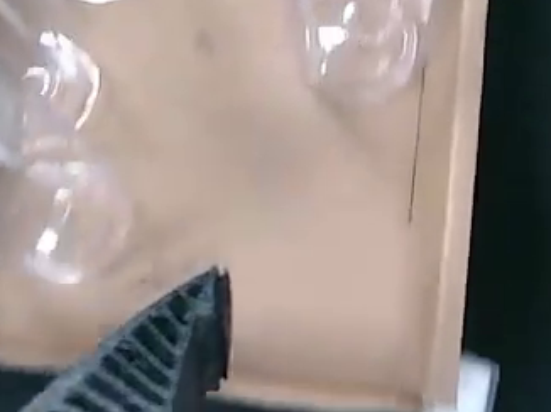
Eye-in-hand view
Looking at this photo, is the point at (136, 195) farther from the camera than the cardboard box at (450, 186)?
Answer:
Yes.
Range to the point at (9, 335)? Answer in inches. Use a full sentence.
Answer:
From where the picture was taken, the point at (9, 335) is about 8.8 inches away.
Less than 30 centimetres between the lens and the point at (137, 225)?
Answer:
Yes.
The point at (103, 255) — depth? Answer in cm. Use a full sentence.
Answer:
The point at (103, 255) sits 22.5 centimetres from the camera.
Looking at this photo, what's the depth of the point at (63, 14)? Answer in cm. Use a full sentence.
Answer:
The range from the camera to the point at (63, 14) is 24.4 centimetres.
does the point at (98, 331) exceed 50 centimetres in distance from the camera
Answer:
No.
